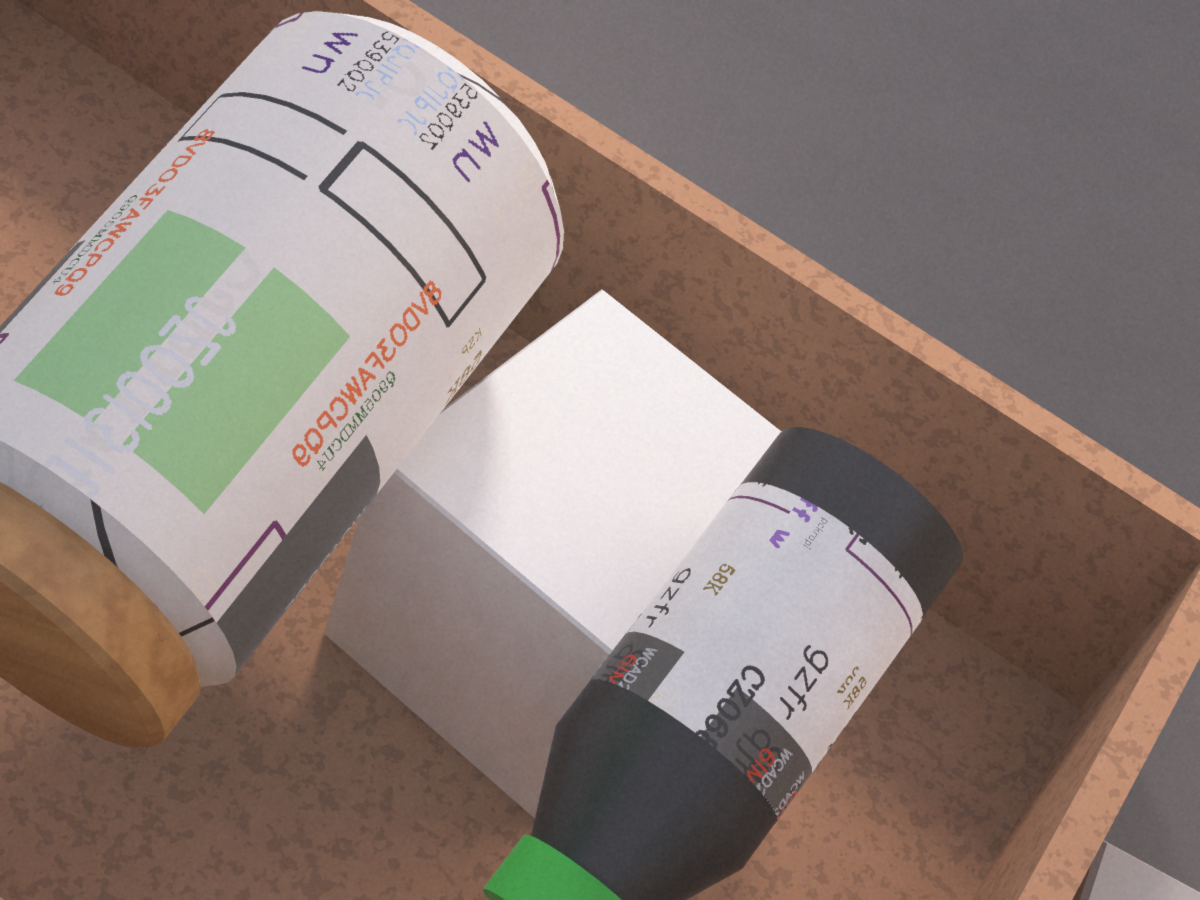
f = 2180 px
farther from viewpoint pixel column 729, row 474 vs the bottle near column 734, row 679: pixel column 729, row 474
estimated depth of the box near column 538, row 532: 462 mm
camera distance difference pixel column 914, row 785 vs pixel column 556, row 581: 78 mm
